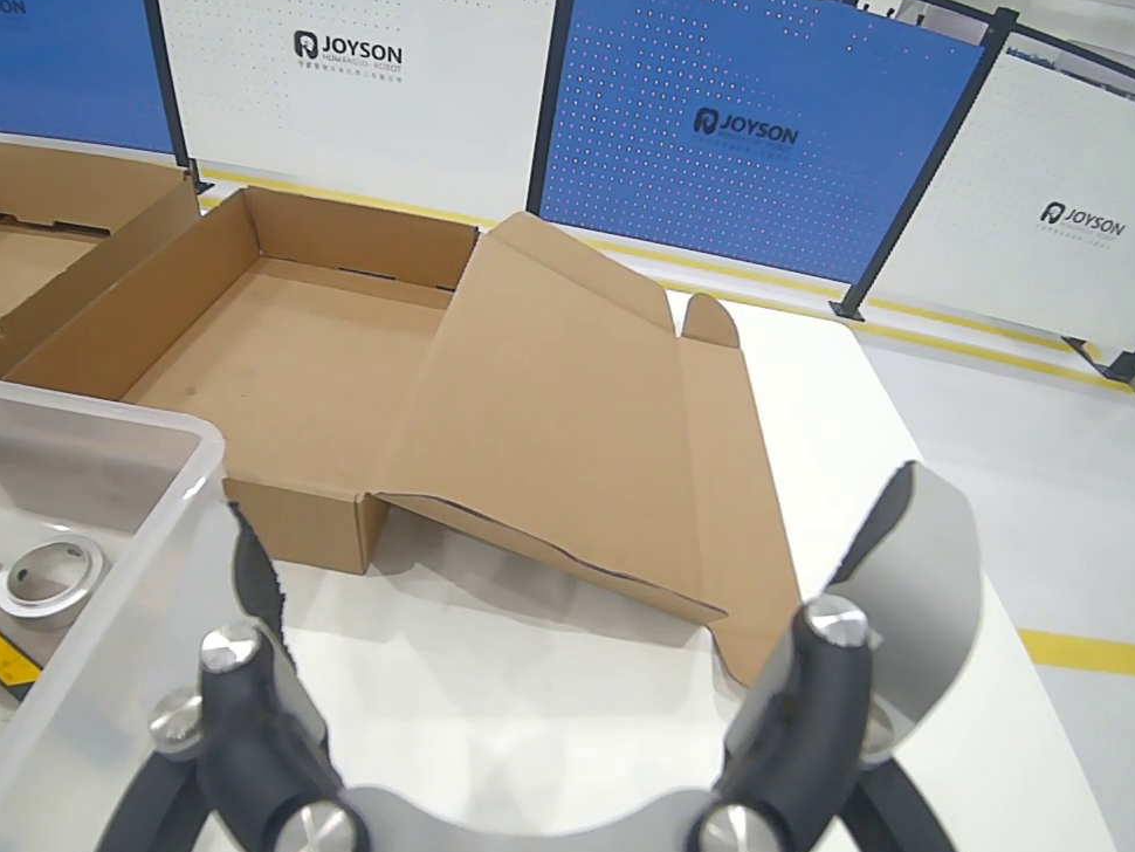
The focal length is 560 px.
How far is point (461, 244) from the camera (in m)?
0.49
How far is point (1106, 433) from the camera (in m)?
2.05
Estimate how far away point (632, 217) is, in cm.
235.7
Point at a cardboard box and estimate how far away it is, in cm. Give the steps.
Location: (537, 411)
Edges: (90, 304), (772, 485)
Size in the image = √((772 - 90)² + (485 - 304)²) = 706 px
True size ≈ 48.0 cm
Depth = focal length × true size / size in the image = 560 × 48.0 / 706 = 38.1 cm
